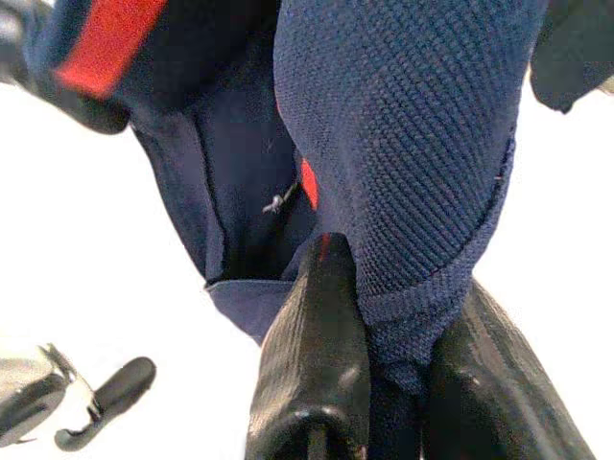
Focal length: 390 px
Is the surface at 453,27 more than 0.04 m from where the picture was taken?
Yes
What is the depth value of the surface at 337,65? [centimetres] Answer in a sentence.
In this image, the depth of the surface at 337,65 is roughly 6.3 cm.
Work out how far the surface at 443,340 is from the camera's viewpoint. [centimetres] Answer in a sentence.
Looking through the camera, the surface at 443,340 is about 6.0 cm away.
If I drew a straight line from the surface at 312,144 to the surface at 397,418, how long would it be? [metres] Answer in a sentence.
A straight line from the surface at 312,144 to the surface at 397,418 would be 0.053 m long.
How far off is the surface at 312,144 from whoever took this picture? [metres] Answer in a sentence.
The z-distance from the camera to the surface at 312,144 is 0.080 m.
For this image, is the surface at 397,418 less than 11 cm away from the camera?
Yes
